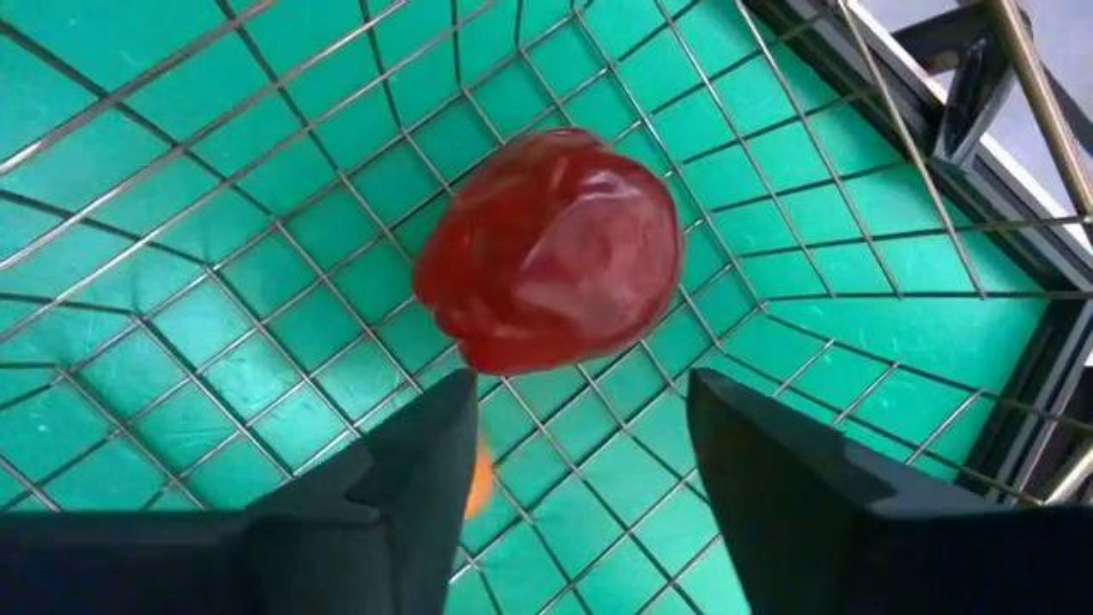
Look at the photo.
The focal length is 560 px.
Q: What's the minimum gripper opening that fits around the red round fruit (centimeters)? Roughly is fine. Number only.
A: 8
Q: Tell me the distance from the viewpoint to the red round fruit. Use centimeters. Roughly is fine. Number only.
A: 15
